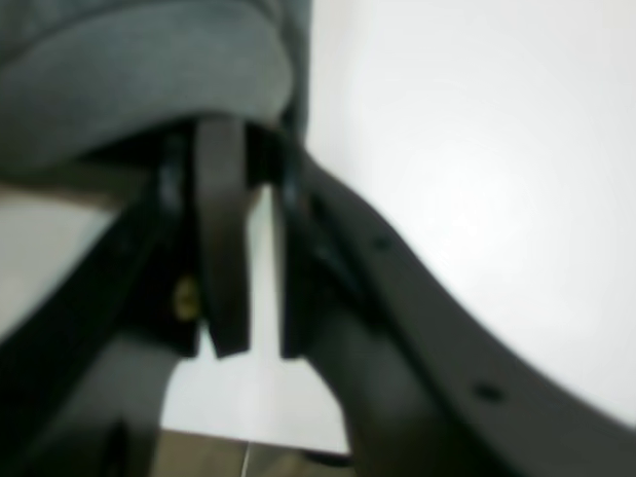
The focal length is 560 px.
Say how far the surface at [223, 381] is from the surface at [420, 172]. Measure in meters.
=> 0.066 m
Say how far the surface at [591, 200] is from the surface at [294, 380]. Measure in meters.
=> 0.081 m
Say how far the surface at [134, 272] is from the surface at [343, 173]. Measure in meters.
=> 0.060 m
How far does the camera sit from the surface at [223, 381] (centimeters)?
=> 13.3 cm
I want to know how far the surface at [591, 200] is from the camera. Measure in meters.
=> 0.139 m
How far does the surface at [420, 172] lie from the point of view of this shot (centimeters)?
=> 12.7 cm
